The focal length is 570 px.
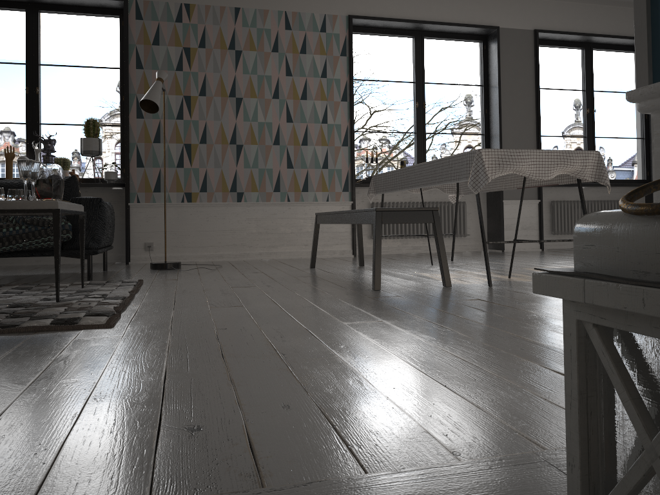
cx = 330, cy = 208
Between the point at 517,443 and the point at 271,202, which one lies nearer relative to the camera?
the point at 517,443

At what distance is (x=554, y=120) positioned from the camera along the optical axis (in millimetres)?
42483

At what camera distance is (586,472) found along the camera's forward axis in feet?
2.06

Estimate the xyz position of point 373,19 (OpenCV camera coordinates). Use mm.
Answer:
(477, -2078, 6252)

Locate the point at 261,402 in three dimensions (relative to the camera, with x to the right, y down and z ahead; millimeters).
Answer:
(-148, 417, 1227)

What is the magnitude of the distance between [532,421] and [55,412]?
956mm

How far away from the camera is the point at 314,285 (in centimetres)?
346

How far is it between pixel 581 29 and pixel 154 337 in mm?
6751

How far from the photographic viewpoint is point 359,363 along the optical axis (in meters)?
1.54

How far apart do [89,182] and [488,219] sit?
176 inches

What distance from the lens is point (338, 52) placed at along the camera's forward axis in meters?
6.18

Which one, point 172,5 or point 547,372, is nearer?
point 547,372

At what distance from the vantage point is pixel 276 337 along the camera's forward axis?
6.29ft

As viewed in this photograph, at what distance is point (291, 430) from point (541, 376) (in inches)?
26.4

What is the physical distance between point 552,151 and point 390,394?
251cm

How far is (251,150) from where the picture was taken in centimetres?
592

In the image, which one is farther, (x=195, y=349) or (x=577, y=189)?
(x=577, y=189)

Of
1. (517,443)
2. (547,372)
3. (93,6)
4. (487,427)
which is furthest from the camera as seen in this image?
(93,6)

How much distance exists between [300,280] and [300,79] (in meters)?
2.97

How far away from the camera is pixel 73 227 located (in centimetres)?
397

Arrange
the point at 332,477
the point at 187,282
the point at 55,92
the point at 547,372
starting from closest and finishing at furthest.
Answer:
the point at 332,477, the point at 547,372, the point at 187,282, the point at 55,92

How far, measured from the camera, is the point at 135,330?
6.72ft

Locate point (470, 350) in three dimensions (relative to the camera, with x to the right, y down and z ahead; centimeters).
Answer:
(41, 42, 167)
